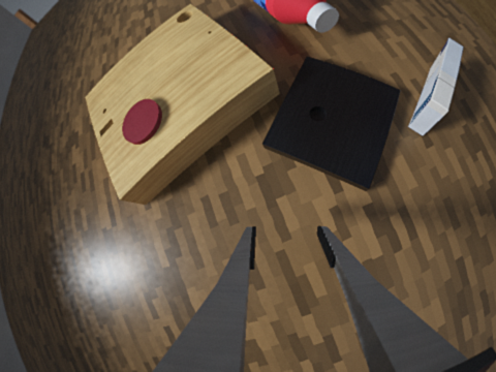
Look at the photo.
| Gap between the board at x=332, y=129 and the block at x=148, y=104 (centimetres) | 1.1 cm |
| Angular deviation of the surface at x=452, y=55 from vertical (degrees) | 89 degrees |
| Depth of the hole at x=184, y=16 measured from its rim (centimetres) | 1.0 cm |
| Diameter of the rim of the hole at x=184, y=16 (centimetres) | 2.1 cm |
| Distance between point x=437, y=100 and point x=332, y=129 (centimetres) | 9.1 cm |
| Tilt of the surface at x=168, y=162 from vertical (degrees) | 0 degrees |
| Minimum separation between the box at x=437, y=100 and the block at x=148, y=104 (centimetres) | 12.7 cm |
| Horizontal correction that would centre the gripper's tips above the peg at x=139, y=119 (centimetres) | 16.1 cm |
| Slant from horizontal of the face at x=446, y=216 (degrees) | 0 degrees |
